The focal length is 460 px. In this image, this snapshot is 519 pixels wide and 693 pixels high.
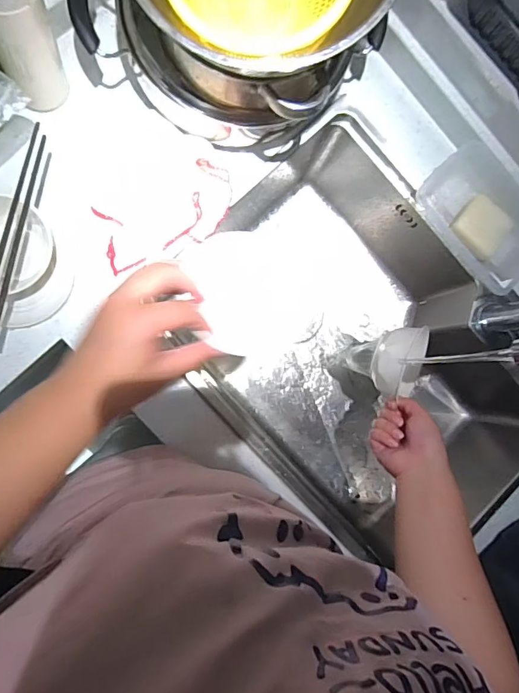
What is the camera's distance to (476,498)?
0.85m

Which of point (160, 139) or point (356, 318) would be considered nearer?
point (160, 139)

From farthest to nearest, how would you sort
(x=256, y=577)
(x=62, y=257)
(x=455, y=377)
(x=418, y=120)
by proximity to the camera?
(x=455, y=377), (x=418, y=120), (x=62, y=257), (x=256, y=577)

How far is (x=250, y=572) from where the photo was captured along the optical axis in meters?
0.26

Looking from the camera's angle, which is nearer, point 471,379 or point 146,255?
point 146,255

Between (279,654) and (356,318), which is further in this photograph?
(356,318)

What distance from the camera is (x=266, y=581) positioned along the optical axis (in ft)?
0.88

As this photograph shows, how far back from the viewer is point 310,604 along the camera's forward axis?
281mm

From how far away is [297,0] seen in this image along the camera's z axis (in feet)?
1.68

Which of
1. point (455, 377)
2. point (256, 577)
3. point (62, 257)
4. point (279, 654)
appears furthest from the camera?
point (455, 377)

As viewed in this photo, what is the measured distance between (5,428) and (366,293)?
667mm

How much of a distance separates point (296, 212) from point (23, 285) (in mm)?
473

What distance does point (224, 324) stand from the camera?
0.80m

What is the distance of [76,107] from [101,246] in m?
0.18

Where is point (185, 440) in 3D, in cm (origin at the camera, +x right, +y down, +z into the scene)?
(-9.6, 12.3, 59.7)

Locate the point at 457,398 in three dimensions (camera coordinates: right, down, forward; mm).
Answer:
(368, 99, 854)

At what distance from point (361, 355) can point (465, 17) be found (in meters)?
0.44

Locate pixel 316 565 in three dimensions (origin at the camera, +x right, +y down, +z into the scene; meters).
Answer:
(0.040, 0.151, 0.315)

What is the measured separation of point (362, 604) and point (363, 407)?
54.3cm

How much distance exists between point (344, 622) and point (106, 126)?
24.18 inches

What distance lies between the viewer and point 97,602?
207 mm

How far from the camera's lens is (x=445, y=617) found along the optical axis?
43.6 cm

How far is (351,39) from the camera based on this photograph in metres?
0.42
